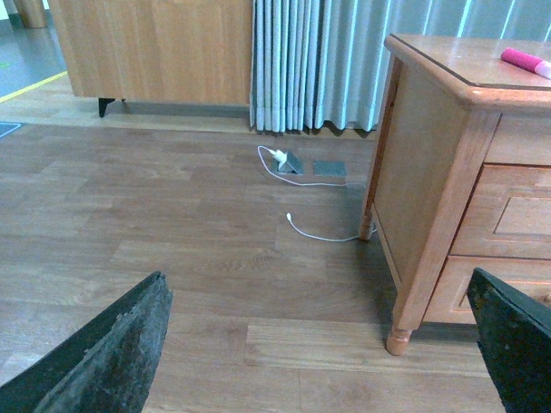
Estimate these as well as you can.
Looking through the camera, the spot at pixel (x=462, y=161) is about 18 in away.
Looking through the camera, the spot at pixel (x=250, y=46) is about 61 in away.
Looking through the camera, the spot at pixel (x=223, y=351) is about 27 in away.
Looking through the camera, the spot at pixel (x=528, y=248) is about 21 in away.
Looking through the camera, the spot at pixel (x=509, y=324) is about 3 in away.
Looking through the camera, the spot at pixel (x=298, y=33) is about 56 in away.
